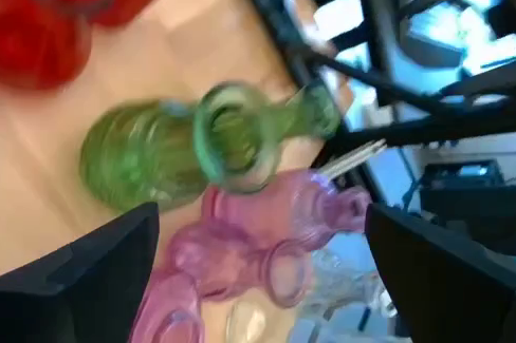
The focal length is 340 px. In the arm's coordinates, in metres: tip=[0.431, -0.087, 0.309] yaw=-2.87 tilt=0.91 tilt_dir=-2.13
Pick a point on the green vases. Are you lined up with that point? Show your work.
Green vases: pixel (152, 158)
Going straight down, the gripper lands at: (77, 223)
Gap right in the image ≈ 0.004 m
Gap up in the image ≈ 0.031 m
Image right, in the arm's axes = (cos(yaw), sin(yaw)) = (cos(-2.87), sin(-2.87)) = (-0.963, -0.268)
Image up, in the arm's axes = (-sin(yaw), cos(yaw)) = (0.268, -0.963)
Move = gap right × image right + gap up × image up = 0.004 × (-0.963, -0.268) + 0.031 × (0.268, -0.963) = (0.004, -0.031) m
New position = tip + move = (0.431, -0.087) + (0.004, -0.031) = (0.435, -0.118) m
Distance to move = √(0.004² + (-0.031)²) = 0.031 m
Lined up (within 0.02 m)? 0.031 ≥ 0.02, so no
